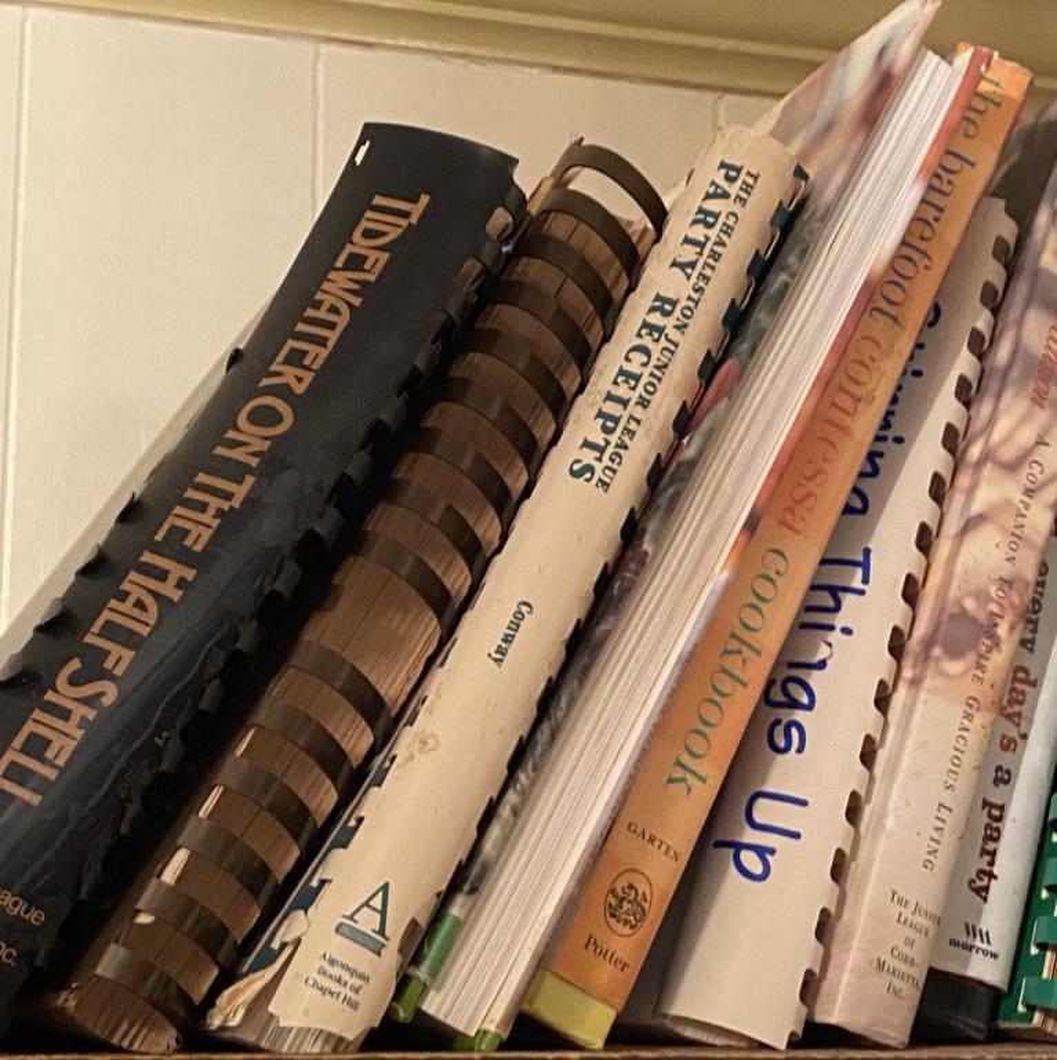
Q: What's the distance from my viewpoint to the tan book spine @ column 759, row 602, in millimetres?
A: Roughly 562mm.
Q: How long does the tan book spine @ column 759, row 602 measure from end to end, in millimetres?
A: 260mm, roughly.
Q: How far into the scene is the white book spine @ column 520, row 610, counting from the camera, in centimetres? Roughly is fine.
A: Roughly 54cm.
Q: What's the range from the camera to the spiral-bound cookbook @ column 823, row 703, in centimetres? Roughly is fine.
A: Its depth is about 56cm.
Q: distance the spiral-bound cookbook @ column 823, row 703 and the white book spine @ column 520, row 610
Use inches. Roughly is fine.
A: About 3in apart.
